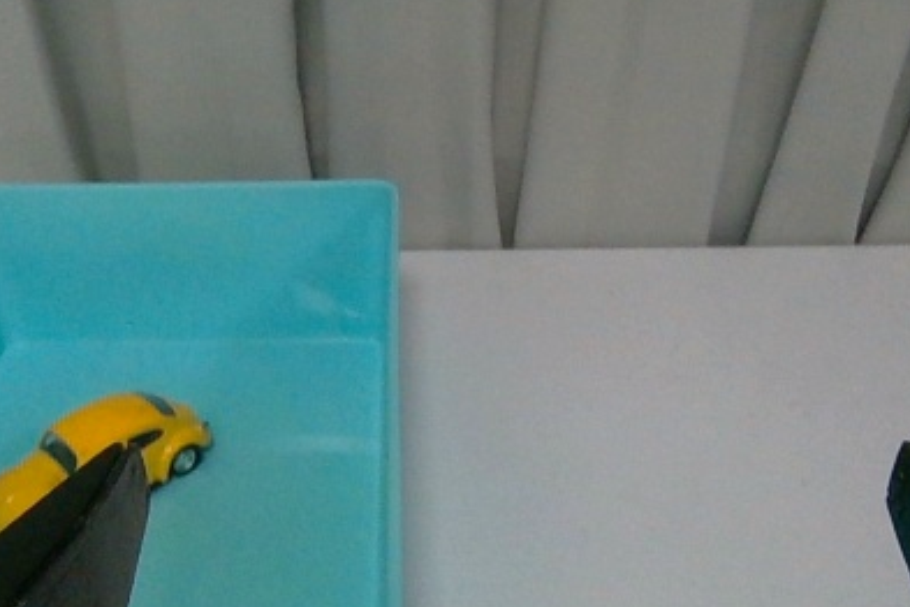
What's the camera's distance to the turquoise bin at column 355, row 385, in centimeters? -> 49.9
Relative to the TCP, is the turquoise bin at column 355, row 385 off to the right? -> no
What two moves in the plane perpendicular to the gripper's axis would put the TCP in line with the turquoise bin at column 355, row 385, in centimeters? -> left: 4.3; down: 24.0
